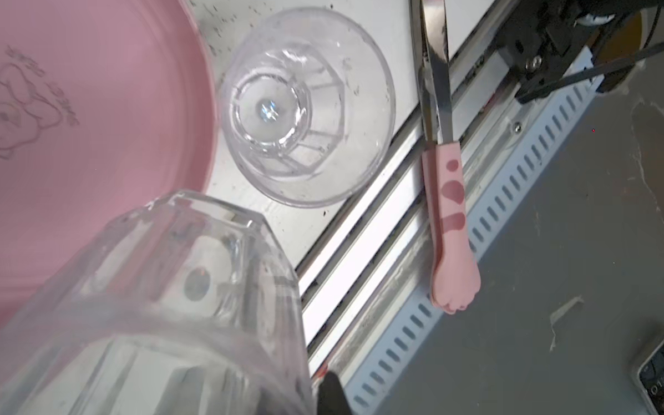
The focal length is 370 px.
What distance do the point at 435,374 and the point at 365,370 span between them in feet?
0.240

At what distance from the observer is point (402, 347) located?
0.333m

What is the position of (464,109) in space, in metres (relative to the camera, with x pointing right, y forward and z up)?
(0.106, 0.311, 0.076)

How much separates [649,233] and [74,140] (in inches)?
21.34

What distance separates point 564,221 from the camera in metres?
0.382

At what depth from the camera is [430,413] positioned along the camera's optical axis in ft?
1.180

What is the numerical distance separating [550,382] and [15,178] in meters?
0.487

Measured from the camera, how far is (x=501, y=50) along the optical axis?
30.9 cm

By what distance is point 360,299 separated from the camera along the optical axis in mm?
307

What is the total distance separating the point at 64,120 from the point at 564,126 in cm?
39.4

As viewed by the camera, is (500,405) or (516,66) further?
(500,405)

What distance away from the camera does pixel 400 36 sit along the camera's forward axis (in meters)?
0.274

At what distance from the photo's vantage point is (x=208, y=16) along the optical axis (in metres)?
0.217

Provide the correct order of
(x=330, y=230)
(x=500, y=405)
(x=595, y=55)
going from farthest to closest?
1. (x=500, y=405)
2. (x=595, y=55)
3. (x=330, y=230)

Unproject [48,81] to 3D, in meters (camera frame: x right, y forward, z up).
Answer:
(-0.143, 0.173, 0.059)

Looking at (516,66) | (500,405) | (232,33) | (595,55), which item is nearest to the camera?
(232,33)

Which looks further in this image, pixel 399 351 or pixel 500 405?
pixel 500 405

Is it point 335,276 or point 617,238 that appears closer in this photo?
point 335,276

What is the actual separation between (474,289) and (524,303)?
0.094m

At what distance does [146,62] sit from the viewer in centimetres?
18.6

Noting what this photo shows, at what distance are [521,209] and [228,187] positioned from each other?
0.866 ft

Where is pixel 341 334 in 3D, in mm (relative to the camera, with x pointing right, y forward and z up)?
(6, 308, -93)

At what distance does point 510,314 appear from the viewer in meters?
0.377
